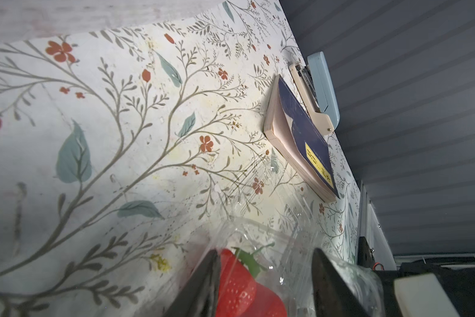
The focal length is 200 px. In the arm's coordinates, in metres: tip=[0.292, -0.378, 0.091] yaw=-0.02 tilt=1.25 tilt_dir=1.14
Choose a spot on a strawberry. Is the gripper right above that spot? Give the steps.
Strawberry: pixel (237, 290)
Spot straight below the gripper: (177, 267)
Gap right in the picture ≈ 0.017 m
Gap up in the picture ≈ -0.012 m
Picture right, in the arm's axes = (cos(yaw), sin(yaw)) = (cos(-0.02), sin(-0.02)) = (1.000, -0.020)
Picture up, in the arm's axes = (-sin(yaw), cos(yaw)) = (0.020, 1.000)
Move = gap right × picture right + gap up × picture up = 0.017 × (1.000, -0.020) + (-0.012) × (0.020, 1.000) = (0.017, -0.012) m
Goal = tip + move = (0.292, -0.378) + (0.017, -0.012) = (0.309, -0.390) m
Length of the move = √(0.017² + (-0.012)²) = 0.021 m
Lined up (within 0.02 m)? 0.021 ≥ 0.02, so no
